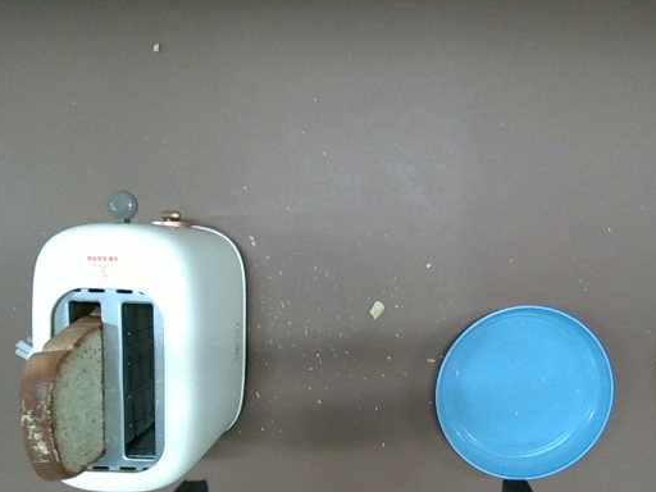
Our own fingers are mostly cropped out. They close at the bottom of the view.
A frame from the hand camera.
1. How far sideways must you move the gripper to be aligned with the blue plate at 525,377? Report lengths in cm. Number only. Positive means right.
+16.5
2. Looking down the gripper's axis, how far ahead of the tips is the blue plate at 525,377? Report lengths in cm. Number only.
39.4
3. For alignment with the bread slice at 60,390, would you move the gripper left or right?
left
4. How far forward must the end effector still travel before its fingertips draw level with the bread slice at 60,390? Report lengths in cm. Number only.
17.1
